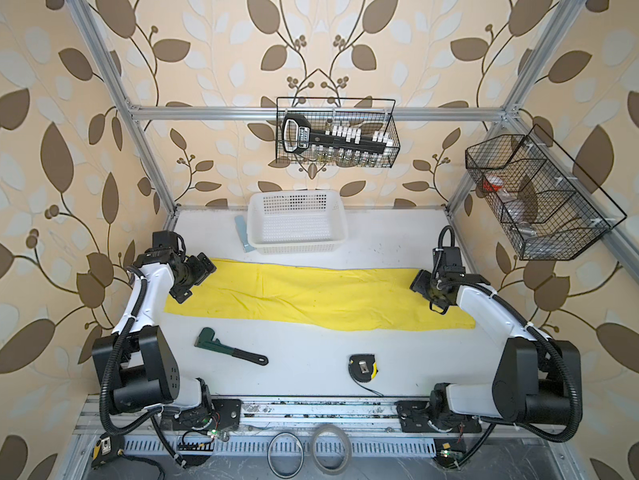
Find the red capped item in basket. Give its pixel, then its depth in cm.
(493, 183), 82.1 cm
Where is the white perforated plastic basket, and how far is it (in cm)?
(277, 221), 119.0 cm
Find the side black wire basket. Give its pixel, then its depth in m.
(530, 185), 0.817 m
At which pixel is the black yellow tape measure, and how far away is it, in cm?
(363, 368), 80.3 cm
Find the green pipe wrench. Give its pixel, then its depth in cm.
(207, 339), 86.7 cm
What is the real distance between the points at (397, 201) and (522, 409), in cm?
91.1
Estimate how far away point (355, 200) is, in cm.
123.0
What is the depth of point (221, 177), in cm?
114.5
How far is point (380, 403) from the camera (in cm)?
78.6
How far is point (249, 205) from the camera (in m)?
1.109
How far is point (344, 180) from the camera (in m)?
1.158
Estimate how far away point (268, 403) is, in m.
0.784
